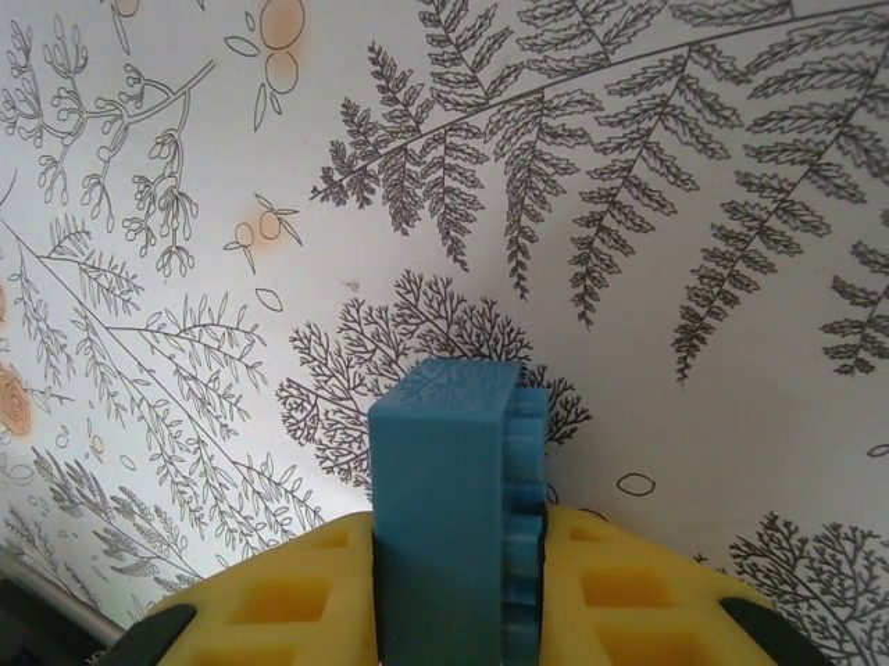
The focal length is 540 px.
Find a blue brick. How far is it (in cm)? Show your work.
Position in the image: (459, 433)
Edge pixels: (374, 512), (542, 512)
Apparent size = 542 - 374 = 168 px
Actual size ≈ 2.6 cm
Depth = focal length * actual size / apparent size = 540 * 2.6 / 168 = 8.4 cm
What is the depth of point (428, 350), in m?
0.112
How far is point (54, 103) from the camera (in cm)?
15.9
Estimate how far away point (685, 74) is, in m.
0.081
